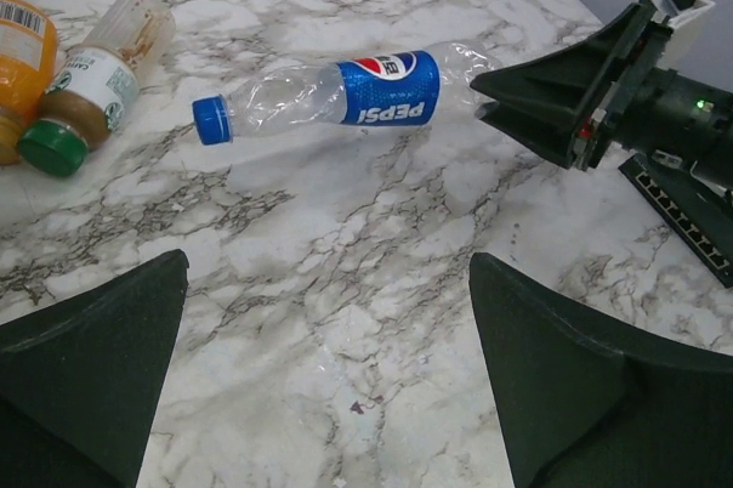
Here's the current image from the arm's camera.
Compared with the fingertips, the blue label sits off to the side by 3.8 centimetres right.
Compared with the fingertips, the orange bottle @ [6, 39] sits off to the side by 23.4 centimetres left.
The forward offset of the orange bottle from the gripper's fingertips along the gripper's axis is 22.0 centimetres.
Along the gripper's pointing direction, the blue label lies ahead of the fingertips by 20.1 centimetres.
